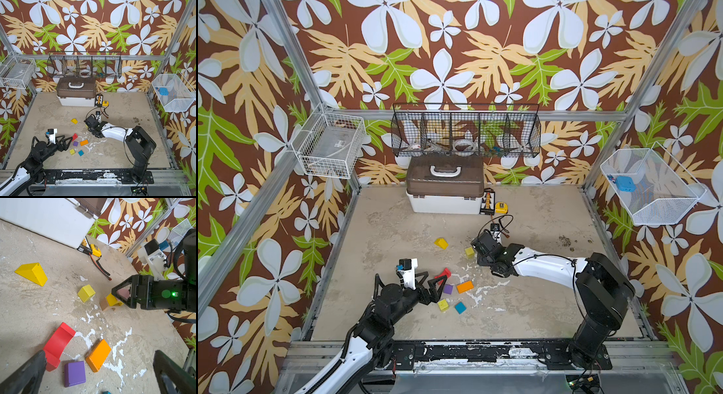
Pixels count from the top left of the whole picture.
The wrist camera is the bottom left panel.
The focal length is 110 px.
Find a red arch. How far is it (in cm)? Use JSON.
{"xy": [59, 344], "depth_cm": 18.7}
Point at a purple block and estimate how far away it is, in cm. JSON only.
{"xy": [75, 373], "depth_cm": 17.6}
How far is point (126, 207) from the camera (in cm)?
61.4
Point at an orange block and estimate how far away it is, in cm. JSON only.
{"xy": [98, 355], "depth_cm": 21.9}
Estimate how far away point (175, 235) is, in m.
0.586
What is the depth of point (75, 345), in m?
0.218
